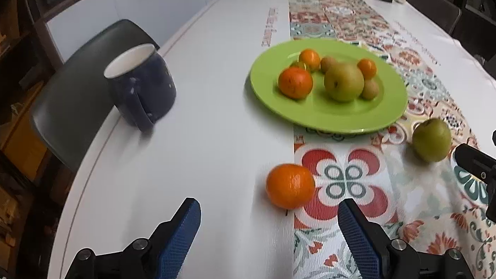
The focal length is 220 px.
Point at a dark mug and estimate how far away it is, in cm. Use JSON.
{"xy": [140, 80], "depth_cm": 21.3}
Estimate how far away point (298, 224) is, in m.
0.175
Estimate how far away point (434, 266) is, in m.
0.057
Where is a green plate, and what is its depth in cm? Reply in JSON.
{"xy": [319, 112], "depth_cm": 23.9}
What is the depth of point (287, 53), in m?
0.321
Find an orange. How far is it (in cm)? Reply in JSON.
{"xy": [289, 184], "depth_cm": 16.2}
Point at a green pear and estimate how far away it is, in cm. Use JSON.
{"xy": [344, 80], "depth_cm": 22.9}
